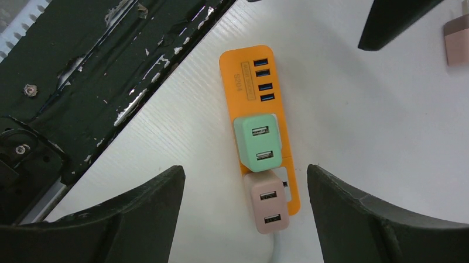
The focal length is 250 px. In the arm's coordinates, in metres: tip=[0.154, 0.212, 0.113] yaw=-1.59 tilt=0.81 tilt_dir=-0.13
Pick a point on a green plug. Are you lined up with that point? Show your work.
Green plug: pixel (256, 127)
Going straight down, the gripper lands at: (238, 158)
Offset right in the image ~ 0.012 m
Offset up in the image ~ 0.024 m
Image right, in the arm's axes = (cos(yaw), sin(yaw)) = (cos(-1.59), sin(-1.59)) = (-0.019, -1.000)
Image up, in the arm's axes = (-sin(yaw), cos(yaw)) = (1.000, -0.019)
Move = offset right * image right + offset up * image up = 0.012 * (-0.019, -1.000) + 0.024 * (1.000, -0.019) = (0.024, -0.012) m
Target = tip + move = (0.154, 0.212) + (0.024, -0.012) = (0.178, 0.200) m
Distance to move = sqrt(0.024**2 + (-0.012)**2) = 0.027 m
Lined up (within 0.02 m)? 0.027 >= 0.02, so no
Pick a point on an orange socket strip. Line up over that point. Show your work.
Orange socket strip: pixel (240, 72)
Going straight down, the gripper lands at: (238, 158)
Offset right in the image ~ 0.005 m
Offset up in the image ~ 0.070 m
Image right, in the arm's axes = (cos(yaw), sin(yaw)) = (cos(-1.59), sin(-1.59)) = (-0.019, -1.000)
Image up, in the arm's axes = (-sin(yaw), cos(yaw)) = (1.000, -0.019)
Move = offset right * image right + offset up * image up = 0.005 * (-0.019, -1.000) + 0.070 * (1.000, -0.019) = (0.070, -0.006) m
Target = tip + move = (0.154, 0.212) + (0.070, -0.006) = (0.224, 0.206) m
Distance to move = sqrt(0.070**2 + (-0.006)**2) = 0.070 m
Lined up before moving (within 0.02 m)? 0.070 >= 0.02, so no
